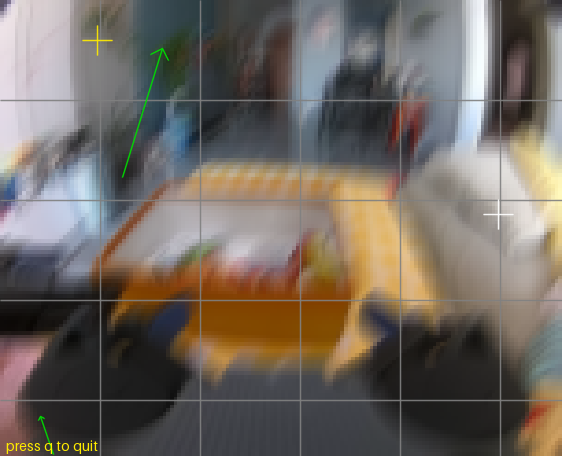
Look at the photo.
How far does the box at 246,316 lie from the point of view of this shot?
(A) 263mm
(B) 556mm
A
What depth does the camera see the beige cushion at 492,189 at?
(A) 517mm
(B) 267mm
A
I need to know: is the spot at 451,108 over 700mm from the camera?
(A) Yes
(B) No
A
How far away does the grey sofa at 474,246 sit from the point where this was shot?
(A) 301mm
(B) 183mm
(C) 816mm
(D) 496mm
D
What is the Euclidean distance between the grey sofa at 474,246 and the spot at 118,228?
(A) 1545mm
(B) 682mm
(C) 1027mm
A
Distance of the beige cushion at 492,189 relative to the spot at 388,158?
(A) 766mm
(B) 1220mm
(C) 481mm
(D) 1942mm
D
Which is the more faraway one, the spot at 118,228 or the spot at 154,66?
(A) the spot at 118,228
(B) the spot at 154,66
B
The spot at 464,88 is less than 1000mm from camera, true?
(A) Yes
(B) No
B
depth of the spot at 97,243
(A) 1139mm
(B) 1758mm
A
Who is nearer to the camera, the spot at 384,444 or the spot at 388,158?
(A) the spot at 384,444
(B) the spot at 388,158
A
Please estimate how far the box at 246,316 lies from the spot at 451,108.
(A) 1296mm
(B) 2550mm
B
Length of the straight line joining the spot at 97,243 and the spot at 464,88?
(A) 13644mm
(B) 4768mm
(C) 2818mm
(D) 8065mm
C
